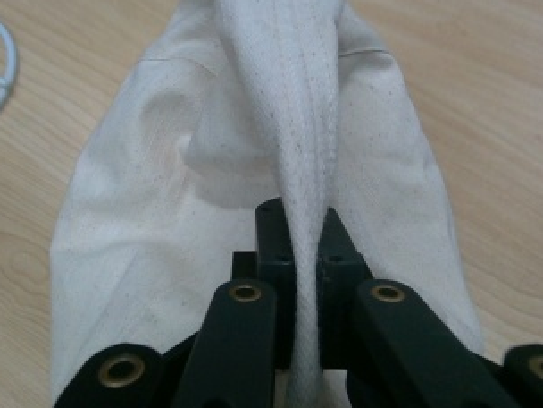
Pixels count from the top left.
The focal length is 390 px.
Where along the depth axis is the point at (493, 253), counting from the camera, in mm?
210
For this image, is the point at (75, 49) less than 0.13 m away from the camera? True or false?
False.
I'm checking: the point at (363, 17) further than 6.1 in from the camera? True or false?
True.
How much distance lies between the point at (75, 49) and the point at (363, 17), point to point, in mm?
199
